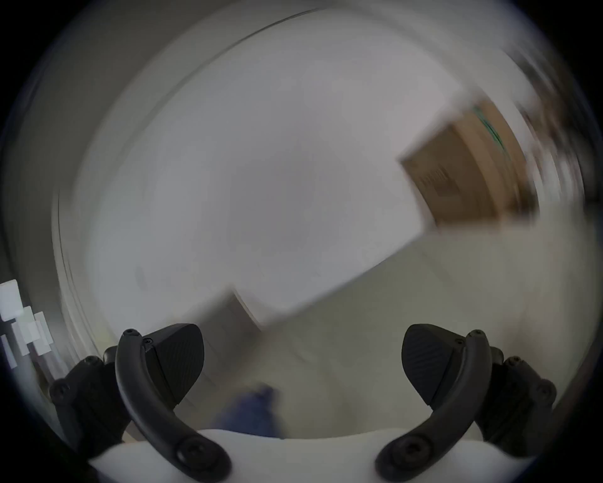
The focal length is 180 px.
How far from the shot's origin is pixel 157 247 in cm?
132.6

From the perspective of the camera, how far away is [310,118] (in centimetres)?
105.5

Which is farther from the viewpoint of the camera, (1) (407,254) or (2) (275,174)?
(2) (275,174)

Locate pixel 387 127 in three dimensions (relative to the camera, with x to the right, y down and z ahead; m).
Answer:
(0.608, -0.812, 1.006)

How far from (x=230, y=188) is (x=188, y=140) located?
668 millimetres

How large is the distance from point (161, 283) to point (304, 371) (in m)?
1.655

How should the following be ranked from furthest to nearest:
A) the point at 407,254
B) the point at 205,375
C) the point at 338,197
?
the point at 338,197, the point at 407,254, the point at 205,375

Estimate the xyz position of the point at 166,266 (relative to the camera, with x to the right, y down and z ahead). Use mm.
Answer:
(-1254, 224, 1339)

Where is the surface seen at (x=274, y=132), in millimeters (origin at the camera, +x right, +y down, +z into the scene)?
(-195, -770, 1095)

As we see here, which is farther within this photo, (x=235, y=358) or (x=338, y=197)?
(x=338, y=197)

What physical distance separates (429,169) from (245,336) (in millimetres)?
1430

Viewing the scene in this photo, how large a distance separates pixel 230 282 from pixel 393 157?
4.891 feet

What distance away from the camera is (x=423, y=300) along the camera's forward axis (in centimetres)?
52.0

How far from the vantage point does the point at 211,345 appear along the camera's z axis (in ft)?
2.527

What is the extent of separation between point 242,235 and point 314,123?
0.936 meters

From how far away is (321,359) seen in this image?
498 millimetres

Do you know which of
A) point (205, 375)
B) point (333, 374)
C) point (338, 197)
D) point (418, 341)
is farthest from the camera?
point (338, 197)

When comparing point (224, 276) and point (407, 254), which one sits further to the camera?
point (224, 276)

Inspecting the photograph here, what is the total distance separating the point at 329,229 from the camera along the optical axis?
115.1 centimetres

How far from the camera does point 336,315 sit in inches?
28.54

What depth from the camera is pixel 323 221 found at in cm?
114.8

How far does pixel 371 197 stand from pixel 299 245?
22.54 inches

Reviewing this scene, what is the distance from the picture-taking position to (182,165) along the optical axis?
3.918 feet
